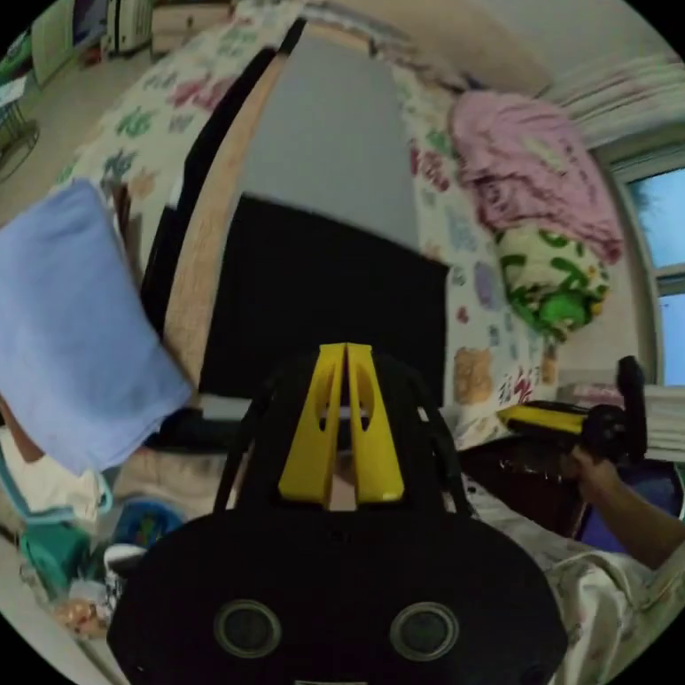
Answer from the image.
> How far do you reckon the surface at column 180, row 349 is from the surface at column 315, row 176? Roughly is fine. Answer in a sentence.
As the crow flies, the surface at column 180, row 349 to the surface at column 315, row 176 is 51 cm.
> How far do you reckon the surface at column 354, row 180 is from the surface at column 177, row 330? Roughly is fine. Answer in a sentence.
As the crow flies, the surface at column 354, row 180 to the surface at column 177, row 330 is 57 cm.
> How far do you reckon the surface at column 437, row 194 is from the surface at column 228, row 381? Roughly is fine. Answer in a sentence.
As the crow flies, the surface at column 437, row 194 to the surface at column 228, row 381 is 86 cm.
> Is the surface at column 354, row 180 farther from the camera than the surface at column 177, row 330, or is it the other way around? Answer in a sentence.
For the surface at column 354, row 180 versus the surface at column 177, row 330, the deeper object is the surface at column 354, row 180.
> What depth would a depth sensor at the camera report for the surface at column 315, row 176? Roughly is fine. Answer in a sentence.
The distance from the camera to the surface at column 315, row 176 is 54 cm.
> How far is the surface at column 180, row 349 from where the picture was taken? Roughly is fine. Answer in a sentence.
Along the camera's viewing axis, the surface at column 180, row 349 is 40 cm out.
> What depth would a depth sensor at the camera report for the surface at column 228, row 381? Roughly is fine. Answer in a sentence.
The camera sees the surface at column 228, row 381 at a depth of 43 cm.
